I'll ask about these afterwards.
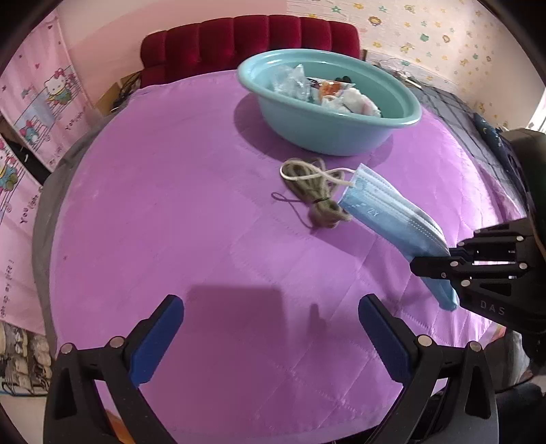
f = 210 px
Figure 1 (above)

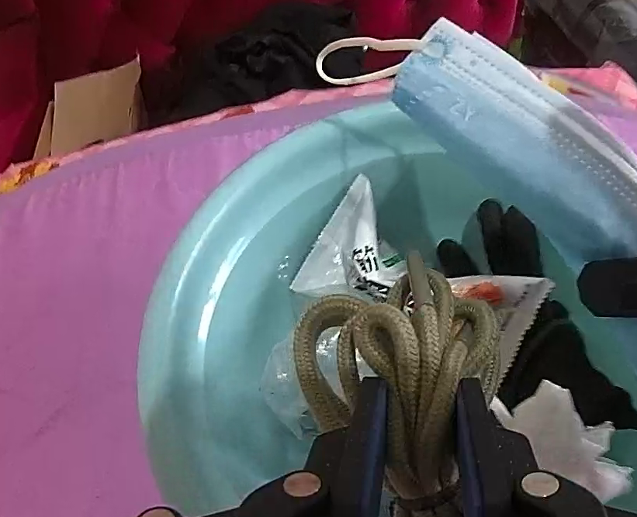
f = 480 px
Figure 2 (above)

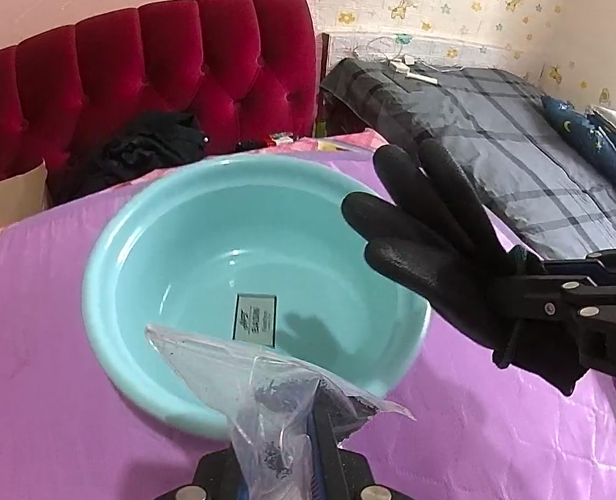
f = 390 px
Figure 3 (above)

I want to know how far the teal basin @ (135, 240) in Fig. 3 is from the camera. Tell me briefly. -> Somewhere near 12.8 in.
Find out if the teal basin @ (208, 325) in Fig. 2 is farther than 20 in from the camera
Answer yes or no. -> no
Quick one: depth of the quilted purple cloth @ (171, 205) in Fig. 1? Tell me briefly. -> Roughly 8.8 in from the viewpoint.
